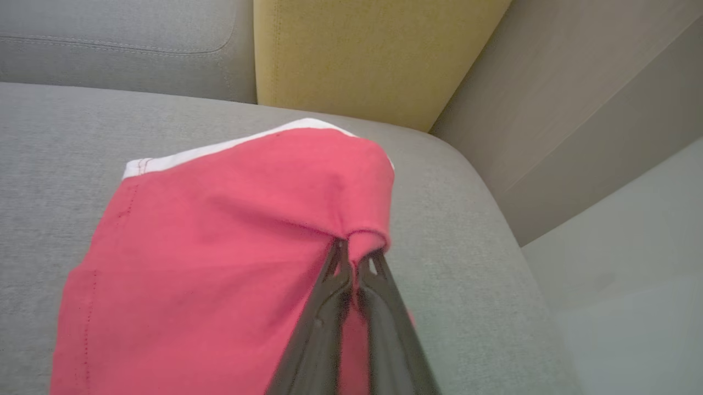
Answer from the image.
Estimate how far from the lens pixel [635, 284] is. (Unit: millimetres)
438
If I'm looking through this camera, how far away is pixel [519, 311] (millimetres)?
252
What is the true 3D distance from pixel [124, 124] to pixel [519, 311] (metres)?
0.405
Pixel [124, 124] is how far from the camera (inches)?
9.4
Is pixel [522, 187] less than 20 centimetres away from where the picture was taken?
No.
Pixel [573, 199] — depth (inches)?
18.0
